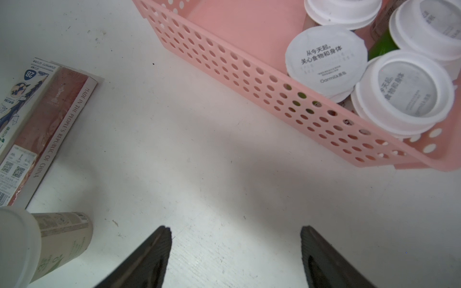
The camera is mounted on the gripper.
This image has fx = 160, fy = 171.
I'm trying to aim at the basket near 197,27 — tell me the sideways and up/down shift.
1.3 inches to the left and 4.4 inches up
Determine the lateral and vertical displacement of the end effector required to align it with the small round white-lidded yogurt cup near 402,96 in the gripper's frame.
5.7 inches to the right and 2.4 inches up
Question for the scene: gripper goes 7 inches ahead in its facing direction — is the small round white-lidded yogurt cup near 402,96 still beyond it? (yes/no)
No
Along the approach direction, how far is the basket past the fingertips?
4.7 inches
